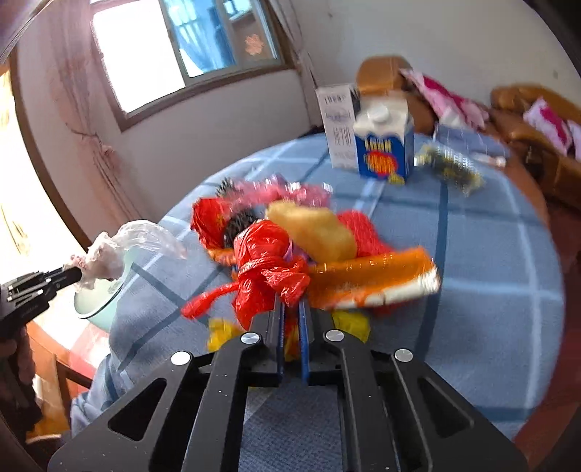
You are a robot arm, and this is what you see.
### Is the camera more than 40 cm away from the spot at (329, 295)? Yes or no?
no

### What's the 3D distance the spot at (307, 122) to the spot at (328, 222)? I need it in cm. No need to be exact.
That's roughly 248 cm.

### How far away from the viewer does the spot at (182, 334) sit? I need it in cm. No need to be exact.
Somewhere near 18 cm.

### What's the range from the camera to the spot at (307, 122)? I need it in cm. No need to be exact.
About 228 cm.

